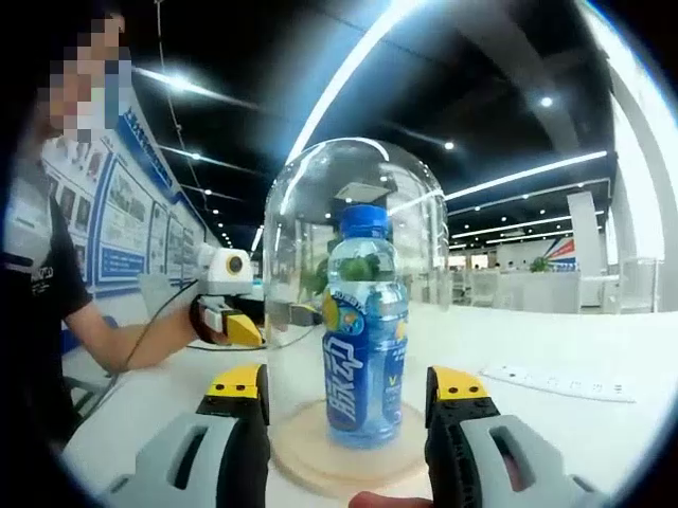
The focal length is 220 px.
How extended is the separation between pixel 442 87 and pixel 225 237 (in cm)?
623.0

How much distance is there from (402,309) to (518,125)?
11.106 ft

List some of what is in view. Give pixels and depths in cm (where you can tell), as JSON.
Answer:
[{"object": "Mizone bottle", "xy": [367, 324], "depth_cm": 14.5}, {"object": "clear glass cover", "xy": [355, 212]}, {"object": "white power strip", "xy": [557, 383]}]

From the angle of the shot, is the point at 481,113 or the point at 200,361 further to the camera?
the point at 481,113

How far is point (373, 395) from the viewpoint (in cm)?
14.5

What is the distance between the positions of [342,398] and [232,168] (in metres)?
4.133

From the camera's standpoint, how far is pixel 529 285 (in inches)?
30.67

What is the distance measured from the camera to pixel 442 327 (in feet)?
2.074

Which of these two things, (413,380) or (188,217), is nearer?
(413,380)

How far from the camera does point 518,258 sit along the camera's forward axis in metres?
4.282

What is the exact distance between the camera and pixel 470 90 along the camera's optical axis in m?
1.669

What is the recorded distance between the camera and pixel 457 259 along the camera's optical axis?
5.194 metres

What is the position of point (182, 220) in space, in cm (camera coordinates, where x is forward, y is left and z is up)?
(350.4, 325.7, 79.1)

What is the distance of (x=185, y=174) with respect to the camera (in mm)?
3099

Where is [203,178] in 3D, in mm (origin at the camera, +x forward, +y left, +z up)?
(3473, 2777, 1592)

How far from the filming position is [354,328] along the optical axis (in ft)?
0.479

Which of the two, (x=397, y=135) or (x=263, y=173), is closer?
(x=397, y=135)

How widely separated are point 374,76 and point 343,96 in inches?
17.83
